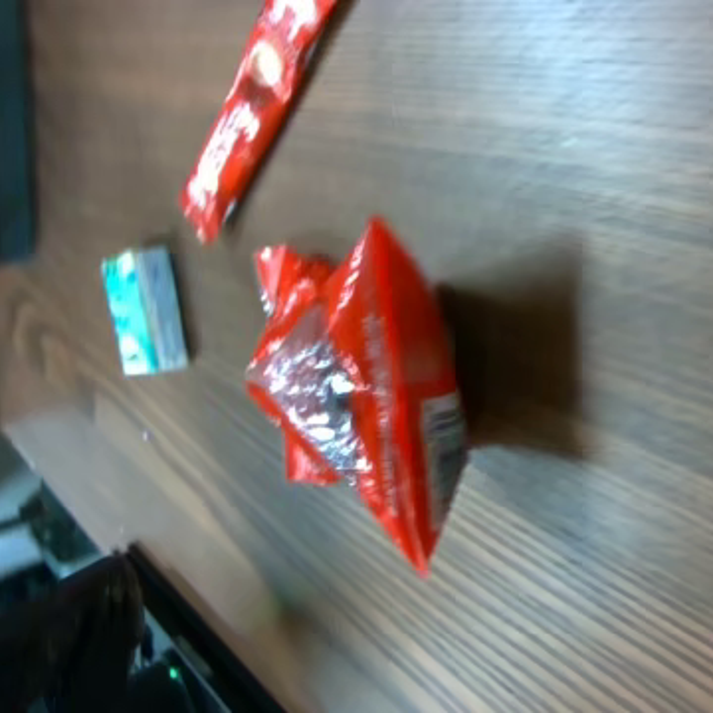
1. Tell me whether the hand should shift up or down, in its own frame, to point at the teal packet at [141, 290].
down
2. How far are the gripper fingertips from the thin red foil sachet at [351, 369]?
10.8 cm
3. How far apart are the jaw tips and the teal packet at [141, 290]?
34.0 cm
